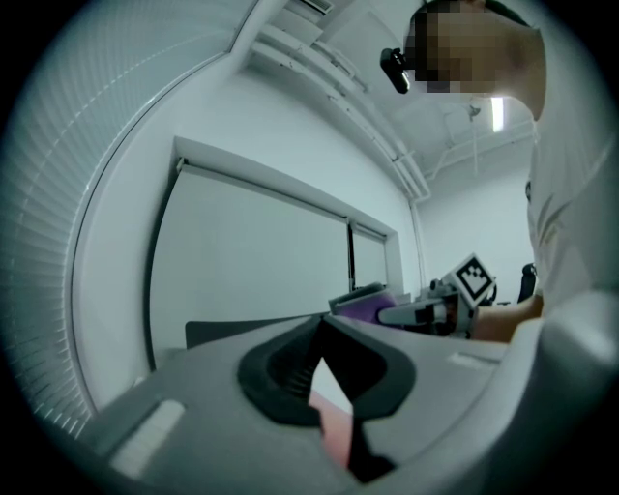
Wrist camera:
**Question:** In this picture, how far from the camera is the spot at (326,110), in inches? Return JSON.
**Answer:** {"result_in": 55.2}

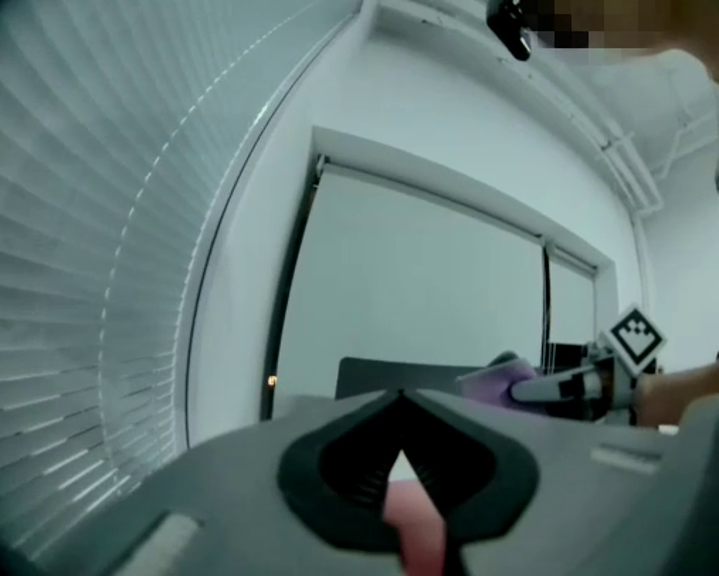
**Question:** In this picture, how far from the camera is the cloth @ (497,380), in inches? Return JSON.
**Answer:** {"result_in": 8.7}

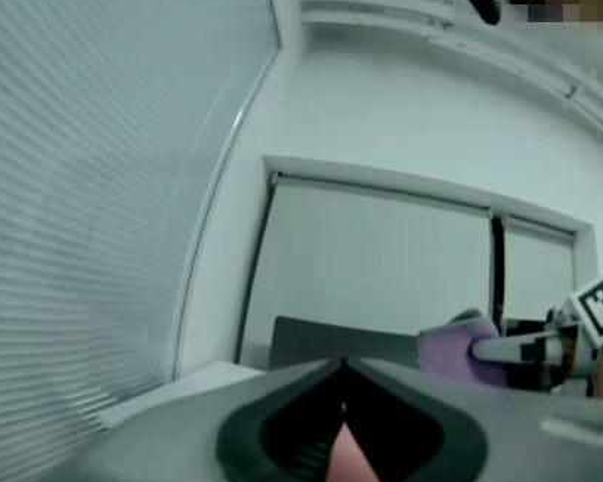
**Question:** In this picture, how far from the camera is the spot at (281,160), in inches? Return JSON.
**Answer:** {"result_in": 48.4}

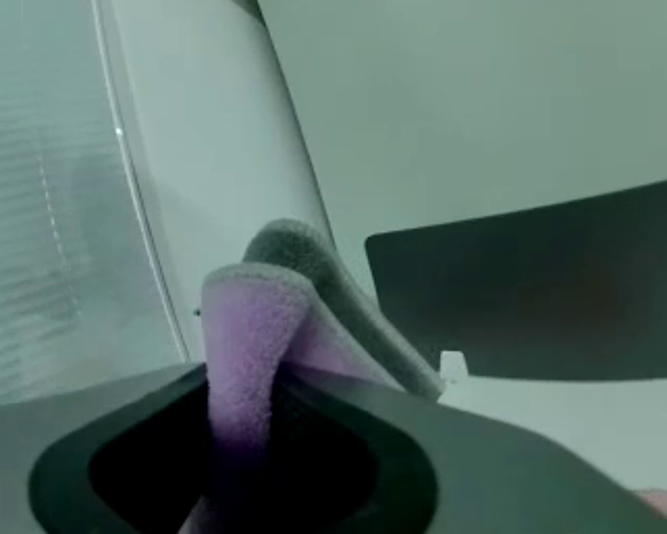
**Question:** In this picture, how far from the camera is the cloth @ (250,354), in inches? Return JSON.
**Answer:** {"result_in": 3.5}

